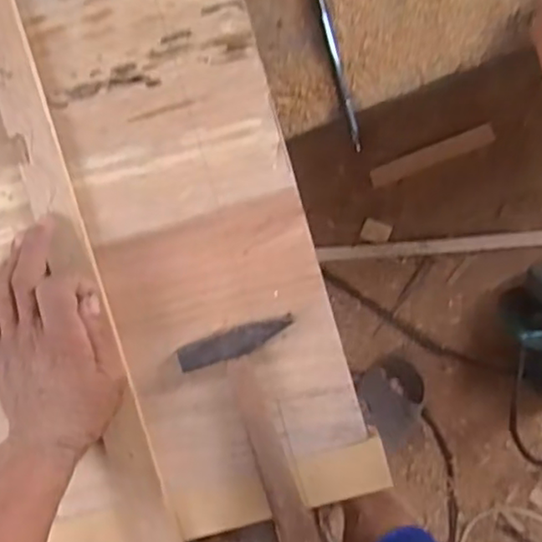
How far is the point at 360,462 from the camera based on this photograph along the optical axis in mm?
505

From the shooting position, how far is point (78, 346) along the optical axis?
44.5 cm

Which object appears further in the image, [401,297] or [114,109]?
[401,297]

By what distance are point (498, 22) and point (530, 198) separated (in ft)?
2.128

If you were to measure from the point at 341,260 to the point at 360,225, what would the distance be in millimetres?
70

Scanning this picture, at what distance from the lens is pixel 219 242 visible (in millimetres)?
482

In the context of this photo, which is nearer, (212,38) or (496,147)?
(212,38)

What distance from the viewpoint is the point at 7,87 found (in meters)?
0.465

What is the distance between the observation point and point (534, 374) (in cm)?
102.7

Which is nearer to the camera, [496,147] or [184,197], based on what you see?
[184,197]

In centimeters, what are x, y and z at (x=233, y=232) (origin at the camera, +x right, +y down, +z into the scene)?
(-2.8, -2.9, 48.1)

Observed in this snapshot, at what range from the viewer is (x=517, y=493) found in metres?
1.182

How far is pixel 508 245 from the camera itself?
112.1cm

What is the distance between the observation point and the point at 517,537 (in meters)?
1.175

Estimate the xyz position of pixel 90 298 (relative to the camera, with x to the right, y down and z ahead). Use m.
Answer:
(-0.132, 0.020, 0.466)

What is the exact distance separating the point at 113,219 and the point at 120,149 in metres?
0.054

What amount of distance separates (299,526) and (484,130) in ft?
2.666

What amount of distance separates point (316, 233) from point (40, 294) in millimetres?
730

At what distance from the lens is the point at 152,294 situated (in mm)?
490

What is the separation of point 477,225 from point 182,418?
0.776 m

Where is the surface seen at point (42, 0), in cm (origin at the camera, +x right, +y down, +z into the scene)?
(-17.1, -20.3, 46.6)
